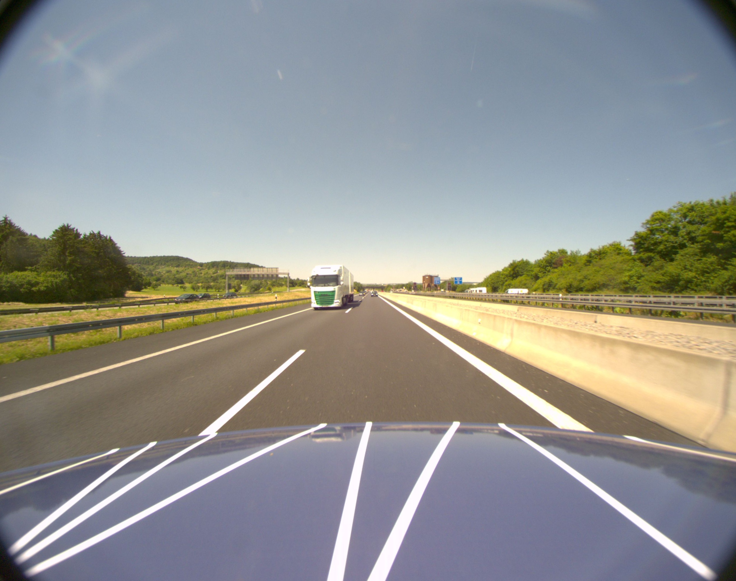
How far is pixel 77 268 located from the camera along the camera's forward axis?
53.4 m

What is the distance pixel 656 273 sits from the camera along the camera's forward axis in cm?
3793

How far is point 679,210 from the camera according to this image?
3849cm

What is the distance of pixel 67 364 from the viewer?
6.57 metres

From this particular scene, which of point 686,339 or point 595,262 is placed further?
point 595,262

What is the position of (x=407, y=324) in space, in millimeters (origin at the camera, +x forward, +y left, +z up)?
(12084, -1767, -1449)

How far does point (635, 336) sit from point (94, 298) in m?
98.0

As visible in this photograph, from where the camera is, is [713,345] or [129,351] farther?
[129,351]

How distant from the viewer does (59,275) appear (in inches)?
2007

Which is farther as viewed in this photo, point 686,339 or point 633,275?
point 633,275

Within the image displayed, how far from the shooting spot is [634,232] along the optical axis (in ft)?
152

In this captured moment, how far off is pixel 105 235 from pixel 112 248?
4116 mm

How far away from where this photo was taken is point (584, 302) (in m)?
22.4

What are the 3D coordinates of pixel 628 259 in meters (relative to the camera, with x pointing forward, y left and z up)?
(48.49, -48.63, 6.38)

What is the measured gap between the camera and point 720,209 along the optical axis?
106 ft

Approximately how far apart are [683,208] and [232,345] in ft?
197

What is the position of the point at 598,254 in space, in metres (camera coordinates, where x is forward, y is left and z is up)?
(55.75, -49.47, 8.49)

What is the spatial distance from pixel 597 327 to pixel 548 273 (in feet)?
244

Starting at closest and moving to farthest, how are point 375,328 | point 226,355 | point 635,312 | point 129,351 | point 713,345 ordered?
point 713,345 → point 226,355 → point 129,351 → point 375,328 → point 635,312

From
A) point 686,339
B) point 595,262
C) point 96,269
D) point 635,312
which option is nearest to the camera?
point 686,339

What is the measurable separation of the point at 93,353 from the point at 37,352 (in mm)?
1727

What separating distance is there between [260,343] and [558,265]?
77826mm

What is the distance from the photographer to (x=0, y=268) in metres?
52.4
